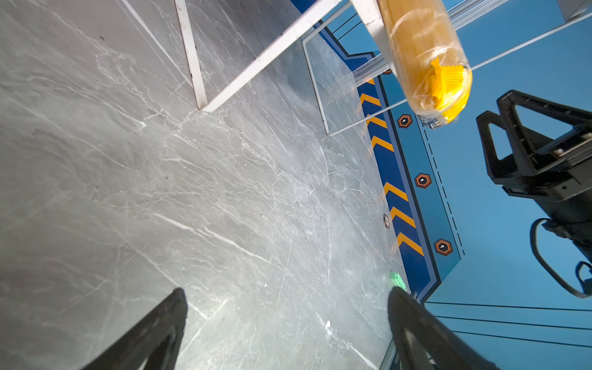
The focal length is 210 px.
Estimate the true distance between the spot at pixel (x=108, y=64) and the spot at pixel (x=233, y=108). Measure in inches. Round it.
Looks like 4 in.
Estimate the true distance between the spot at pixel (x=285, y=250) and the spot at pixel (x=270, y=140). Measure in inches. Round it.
Looks like 5 in.
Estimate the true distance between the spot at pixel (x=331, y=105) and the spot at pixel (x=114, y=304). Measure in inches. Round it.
Looks like 19 in.
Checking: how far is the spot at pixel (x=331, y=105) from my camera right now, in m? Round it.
Depth: 0.49 m.
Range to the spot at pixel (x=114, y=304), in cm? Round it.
That's 13 cm.
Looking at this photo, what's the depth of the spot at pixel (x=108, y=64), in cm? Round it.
About 16 cm from the camera.
